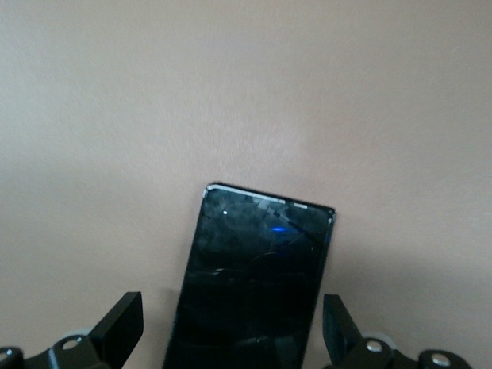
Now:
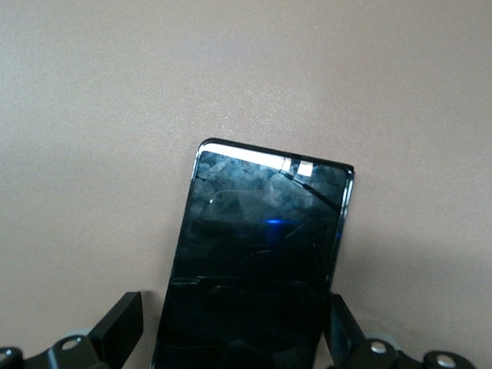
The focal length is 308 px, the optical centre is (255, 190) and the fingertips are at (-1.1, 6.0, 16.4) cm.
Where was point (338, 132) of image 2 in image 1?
[320, 176]
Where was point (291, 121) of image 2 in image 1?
[280, 165]
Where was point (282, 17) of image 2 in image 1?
[272, 77]
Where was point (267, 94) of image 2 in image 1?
[259, 142]
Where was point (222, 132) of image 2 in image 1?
[222, 175]
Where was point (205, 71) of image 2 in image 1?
[207, 122]
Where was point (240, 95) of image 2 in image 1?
[237, 143]
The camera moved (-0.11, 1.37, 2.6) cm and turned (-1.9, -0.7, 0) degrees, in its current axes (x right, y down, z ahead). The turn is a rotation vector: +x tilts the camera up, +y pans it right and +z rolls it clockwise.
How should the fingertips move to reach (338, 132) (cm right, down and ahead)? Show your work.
Match in image 1: (320, 176)
Lens distortion: small
Corrected for the turn = (320, 176) rotated by (1.9, 0.7, 0) degrees = (324, 166)
Shift in y = 166 - 132 = 34 px
Pixels from centre = 166 - 190 = -24 px
Depth = (focal length * move down - pixels from centre * move ahead) / shift = (308 * 1.37 - (-24) * 2.6) / 34 = (421.96 - (-62.4)) / 34 = 484.36 / 34 = 14.2 cm
Right of the camera = (x - centre x) * depth / focal length = (338 - 255) * 14.2 / 308 = 3.8 cm
Down from the camera = (y - centre y) * depth / focal length = (132 - 190) * 14.2 / 308 = -2.7 cm
Offset = (right, down, depth) - fingertips = (3.8, -2.7, 14.2) - (-1.1, 6.0, 16.4) = (4.9, -8.7, -2.2) cm
Between the fingers? no
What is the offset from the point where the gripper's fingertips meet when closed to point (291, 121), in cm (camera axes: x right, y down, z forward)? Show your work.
Match in image 1: (280, 165)
Lens distortion: small
Corrected for the turn = (280, 165) rotated by (1.9, 0.7, 0) degrees = (284, 155)
Shift in y = 155 - 121 = 34 px
Pixels from centre = 155 - 190 = -35 px
Depth = (focal length * move down - pixels from centre * move ahead) / shift = (308 * 1.37 - (-35) * 2.6) / 34 = (421.96 - (-91)) / 34 = 512.96 / 34 = 15.1 cm
Right of the camera = (x - centre x) * depth / focal length = (291 - 255) * 15.1 / 308 = 1.8 cm
Down from the camera = (y - centre y) * depth / focal length = (121 - 190) * 15.1 / 308 = -3.4 cm
Offset = (right, down, depth) - fingertips = (1.8, -3.4, 15.1) - (-1.1, 6.0, 16.4) = (2.9, -9.4, -1.3) cm
Between the fingers? no
